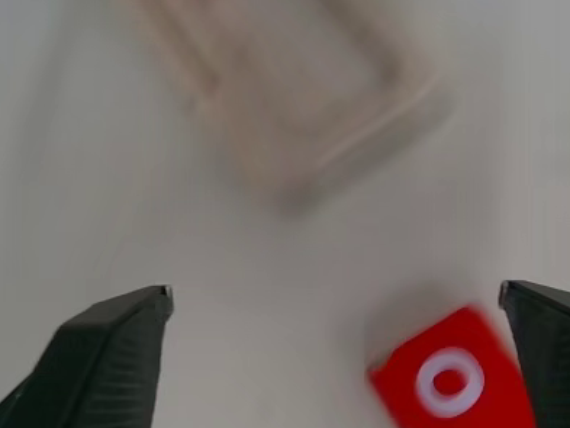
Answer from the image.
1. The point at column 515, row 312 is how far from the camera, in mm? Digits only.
100
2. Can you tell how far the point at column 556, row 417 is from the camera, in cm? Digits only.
8.1
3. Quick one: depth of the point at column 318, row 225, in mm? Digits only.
158
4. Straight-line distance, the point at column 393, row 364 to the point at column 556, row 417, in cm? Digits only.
5.8
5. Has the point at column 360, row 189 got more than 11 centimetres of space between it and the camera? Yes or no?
yes
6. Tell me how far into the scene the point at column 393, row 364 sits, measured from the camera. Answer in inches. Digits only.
5.4
